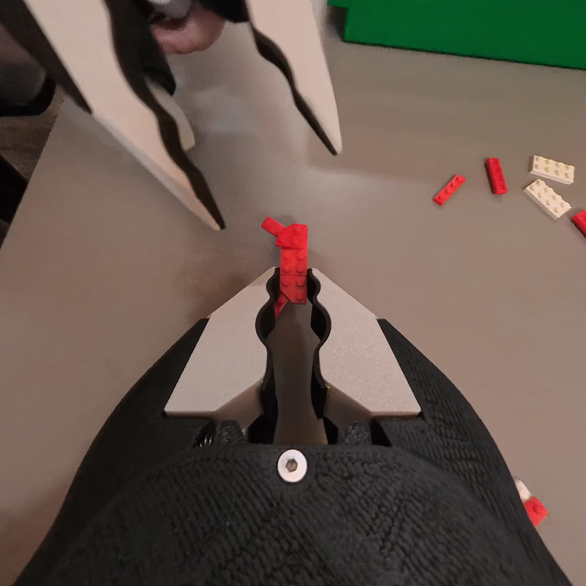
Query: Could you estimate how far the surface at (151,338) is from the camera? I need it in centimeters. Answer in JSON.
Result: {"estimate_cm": 16.2}
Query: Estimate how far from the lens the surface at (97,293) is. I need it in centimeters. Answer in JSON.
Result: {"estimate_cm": 16.9}
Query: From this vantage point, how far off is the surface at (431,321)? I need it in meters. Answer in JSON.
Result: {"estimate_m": 0.169}
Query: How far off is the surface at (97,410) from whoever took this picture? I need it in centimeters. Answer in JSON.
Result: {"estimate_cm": 15.0}
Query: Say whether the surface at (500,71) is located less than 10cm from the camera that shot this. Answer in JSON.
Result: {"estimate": false}
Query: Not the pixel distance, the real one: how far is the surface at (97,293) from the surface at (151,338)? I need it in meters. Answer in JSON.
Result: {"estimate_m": 0.050}
